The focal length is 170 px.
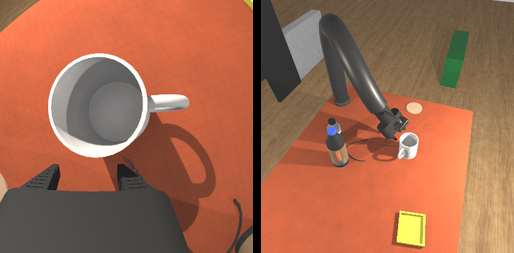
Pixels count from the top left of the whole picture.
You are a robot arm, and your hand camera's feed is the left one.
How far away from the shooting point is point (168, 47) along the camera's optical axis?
19.3 centimetres

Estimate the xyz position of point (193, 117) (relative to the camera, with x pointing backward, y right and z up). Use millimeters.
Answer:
(-191, 79, 11)

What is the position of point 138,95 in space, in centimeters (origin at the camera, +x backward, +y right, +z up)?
(-19.7, 1.4, 3.6)

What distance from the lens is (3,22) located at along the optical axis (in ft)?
3.483

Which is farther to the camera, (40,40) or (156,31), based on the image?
(40,40)

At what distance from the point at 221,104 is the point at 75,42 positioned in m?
0.210

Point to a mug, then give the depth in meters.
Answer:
(102, 105), 0.204 meters

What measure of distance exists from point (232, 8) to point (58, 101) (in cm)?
26.8

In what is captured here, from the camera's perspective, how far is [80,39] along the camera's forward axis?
0.211 m

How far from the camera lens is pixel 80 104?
18.1 centimetres

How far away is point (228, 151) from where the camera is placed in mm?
184

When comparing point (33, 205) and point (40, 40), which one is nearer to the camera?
point (33, 205)

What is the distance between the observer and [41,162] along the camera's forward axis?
8.85 inches

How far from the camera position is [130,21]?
0.653ft

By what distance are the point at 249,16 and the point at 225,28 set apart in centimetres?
5.8

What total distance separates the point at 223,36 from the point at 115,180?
236 mm

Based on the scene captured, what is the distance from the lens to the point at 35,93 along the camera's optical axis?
0.224 metres
